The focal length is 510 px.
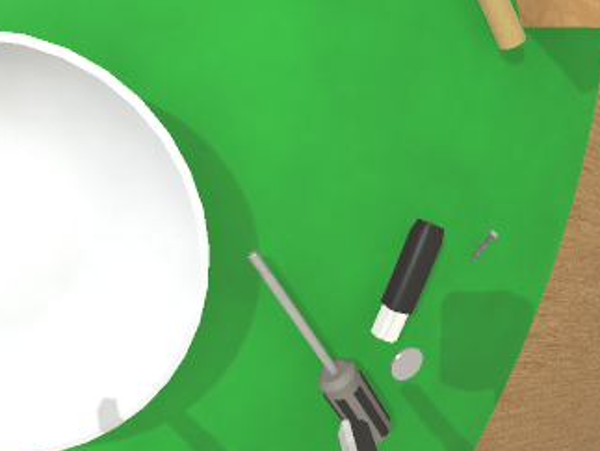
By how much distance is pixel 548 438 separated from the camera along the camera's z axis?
77.51 inches

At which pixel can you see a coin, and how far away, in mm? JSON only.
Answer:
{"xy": [405, 362], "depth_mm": 254}

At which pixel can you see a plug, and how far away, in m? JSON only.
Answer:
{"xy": [407, 279], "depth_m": 0.223}

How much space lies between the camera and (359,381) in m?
0.226

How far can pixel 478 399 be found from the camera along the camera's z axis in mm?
293

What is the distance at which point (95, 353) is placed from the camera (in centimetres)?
17.9

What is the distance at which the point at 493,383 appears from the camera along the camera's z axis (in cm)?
29.3

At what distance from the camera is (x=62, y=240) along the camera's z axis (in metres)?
0.170

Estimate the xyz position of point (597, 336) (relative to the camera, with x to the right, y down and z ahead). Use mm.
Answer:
(1250, 440, 1859)

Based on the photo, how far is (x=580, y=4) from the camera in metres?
0.187

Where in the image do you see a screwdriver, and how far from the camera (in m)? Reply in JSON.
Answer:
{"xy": [337, 373], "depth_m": 0.224}

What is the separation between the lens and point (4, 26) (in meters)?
0.144

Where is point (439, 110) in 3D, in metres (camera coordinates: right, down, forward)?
(0.063, -0.050, 0.220)
